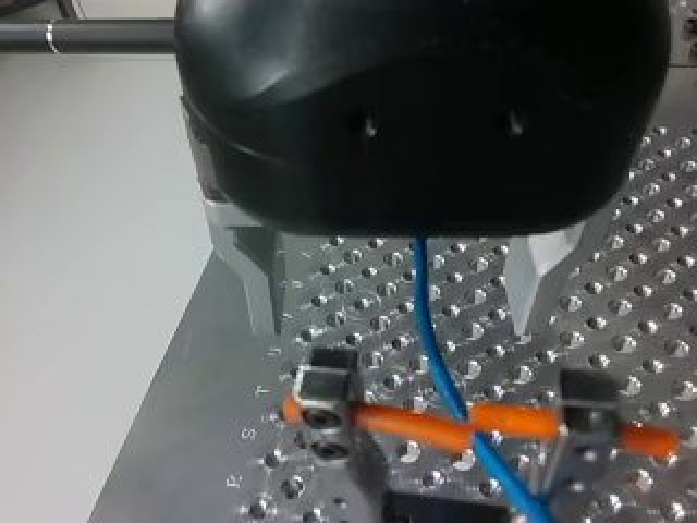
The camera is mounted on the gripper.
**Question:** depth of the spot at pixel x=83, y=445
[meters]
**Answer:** About 1.102 meters from the camera.

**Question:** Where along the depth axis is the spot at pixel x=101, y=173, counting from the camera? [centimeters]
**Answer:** 156.7 centimeters from the camera.

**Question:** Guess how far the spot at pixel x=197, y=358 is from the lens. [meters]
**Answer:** Somewhere near 0.285 meters.

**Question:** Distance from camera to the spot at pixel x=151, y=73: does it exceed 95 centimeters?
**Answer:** Yes

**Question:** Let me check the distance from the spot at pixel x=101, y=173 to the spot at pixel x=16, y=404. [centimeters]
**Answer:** The distance is about 61.0 centimeters.

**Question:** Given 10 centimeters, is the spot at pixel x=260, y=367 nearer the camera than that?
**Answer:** No

